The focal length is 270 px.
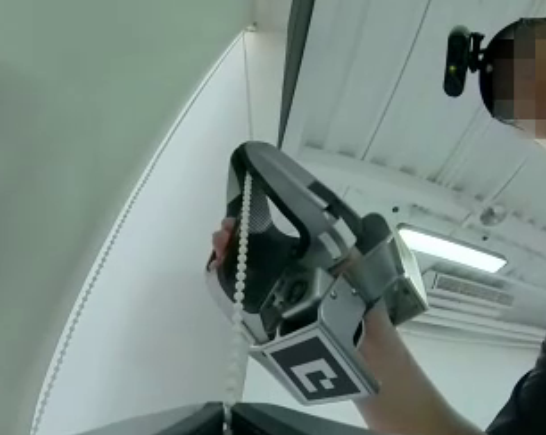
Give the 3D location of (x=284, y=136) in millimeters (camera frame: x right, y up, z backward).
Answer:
(73, 476, -1612)

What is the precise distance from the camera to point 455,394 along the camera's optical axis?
251.0cm

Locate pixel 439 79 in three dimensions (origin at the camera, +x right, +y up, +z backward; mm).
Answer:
(966, 815, -1453)

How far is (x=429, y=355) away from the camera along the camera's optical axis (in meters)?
2.744

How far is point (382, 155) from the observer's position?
185.4 centimetres

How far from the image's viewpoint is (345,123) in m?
1.730

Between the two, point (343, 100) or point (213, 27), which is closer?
point (213, 27)

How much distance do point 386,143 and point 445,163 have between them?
18.33 inches

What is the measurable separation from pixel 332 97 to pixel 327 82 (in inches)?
3.67

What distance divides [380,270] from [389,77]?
5.473ft

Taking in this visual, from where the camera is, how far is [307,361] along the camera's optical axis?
14.3 centimetres

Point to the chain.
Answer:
(236, 341)

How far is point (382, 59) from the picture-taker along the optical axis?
4.693 ft

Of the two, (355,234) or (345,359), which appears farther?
(355,234)

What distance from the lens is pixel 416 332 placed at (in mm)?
2877

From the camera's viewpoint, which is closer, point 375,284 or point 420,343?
point 375,284

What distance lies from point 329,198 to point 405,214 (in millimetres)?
2231

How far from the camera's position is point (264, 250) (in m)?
0.210
